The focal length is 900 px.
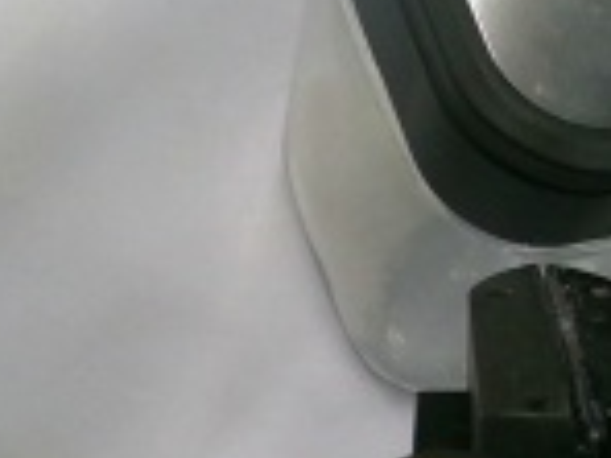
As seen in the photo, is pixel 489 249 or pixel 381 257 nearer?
pixel 489 249

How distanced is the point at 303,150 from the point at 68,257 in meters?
0.050

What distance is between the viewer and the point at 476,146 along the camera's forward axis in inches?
4.23

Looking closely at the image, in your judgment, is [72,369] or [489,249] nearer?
[489,249]

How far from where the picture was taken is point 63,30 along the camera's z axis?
0.689 ft

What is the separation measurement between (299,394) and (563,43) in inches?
3.60

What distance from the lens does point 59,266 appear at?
0.182 metres

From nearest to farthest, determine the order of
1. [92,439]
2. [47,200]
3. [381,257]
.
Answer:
[381,257]
[92,439]
[47,200]

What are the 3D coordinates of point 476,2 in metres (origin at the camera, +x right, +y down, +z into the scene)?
(0.021, -0.027, 0.110)

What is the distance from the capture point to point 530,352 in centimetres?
8.8

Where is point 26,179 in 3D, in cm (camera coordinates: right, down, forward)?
(-5.4, -0.9, 19.1)

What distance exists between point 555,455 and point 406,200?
2.02 inches

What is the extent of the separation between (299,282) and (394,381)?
1.14 inches

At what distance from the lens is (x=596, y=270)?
4.61 inches

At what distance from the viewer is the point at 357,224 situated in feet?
0.493

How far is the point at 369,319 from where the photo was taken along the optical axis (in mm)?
165

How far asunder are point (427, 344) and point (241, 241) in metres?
0.051

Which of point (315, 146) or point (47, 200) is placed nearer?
point (315, 146)

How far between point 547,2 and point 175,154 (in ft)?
0.343

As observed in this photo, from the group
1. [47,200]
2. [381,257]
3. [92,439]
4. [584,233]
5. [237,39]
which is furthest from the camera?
[237,39]

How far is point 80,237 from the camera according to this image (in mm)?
186

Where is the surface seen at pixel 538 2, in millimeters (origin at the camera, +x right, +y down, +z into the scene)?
(29, -28, 110)

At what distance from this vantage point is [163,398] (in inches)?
6.74
